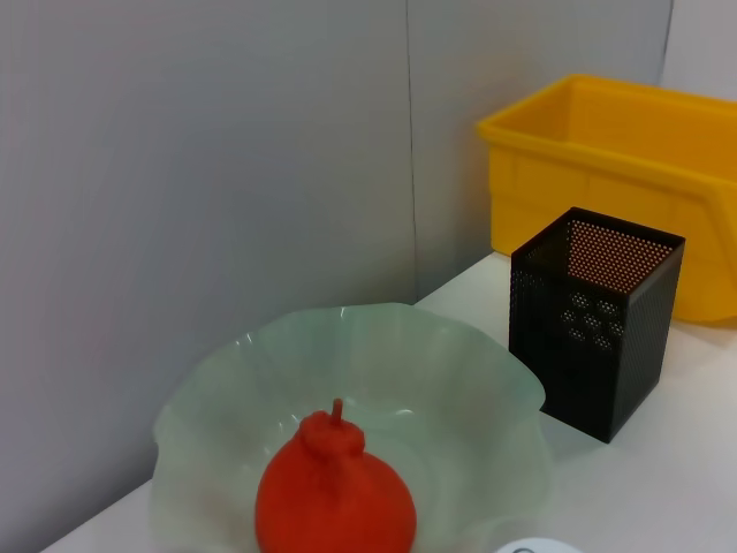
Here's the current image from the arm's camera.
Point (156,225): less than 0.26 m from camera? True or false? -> False
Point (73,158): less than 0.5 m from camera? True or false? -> True
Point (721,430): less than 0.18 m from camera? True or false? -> False
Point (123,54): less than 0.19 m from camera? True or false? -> False
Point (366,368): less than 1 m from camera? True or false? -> True
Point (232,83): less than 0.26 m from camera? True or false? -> False
